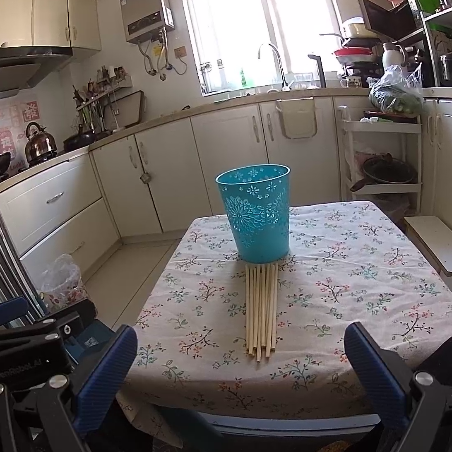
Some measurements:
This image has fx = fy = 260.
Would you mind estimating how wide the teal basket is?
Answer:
10.7 cm
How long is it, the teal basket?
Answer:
19.5 cm
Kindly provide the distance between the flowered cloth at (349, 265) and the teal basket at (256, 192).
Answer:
20.3 cm
